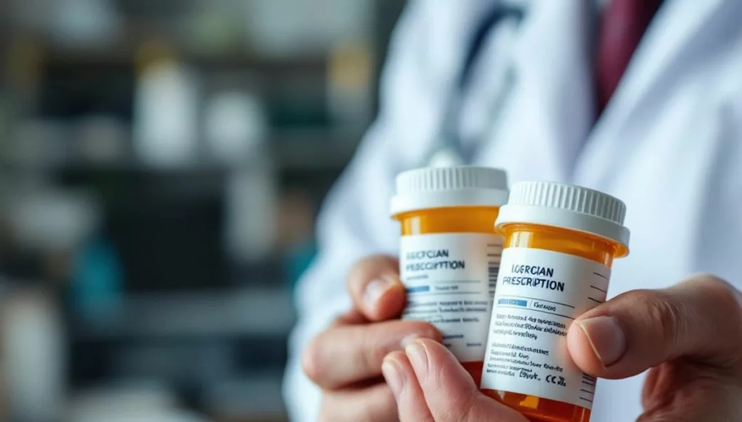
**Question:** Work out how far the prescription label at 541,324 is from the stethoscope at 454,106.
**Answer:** Somewhere around 21.6 cm.

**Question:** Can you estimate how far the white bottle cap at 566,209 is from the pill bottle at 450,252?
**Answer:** Straight line: 4.5 cm.

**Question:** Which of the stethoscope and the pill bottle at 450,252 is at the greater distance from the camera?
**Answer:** The stethoscope.

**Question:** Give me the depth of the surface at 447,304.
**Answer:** Approximately 41.1 cm.

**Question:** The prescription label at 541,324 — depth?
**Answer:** Approximately 38.6 cm.

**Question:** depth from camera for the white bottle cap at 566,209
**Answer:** That's 38.7 cm.

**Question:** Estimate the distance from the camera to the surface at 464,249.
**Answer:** Somewhere near 41.1 cm.

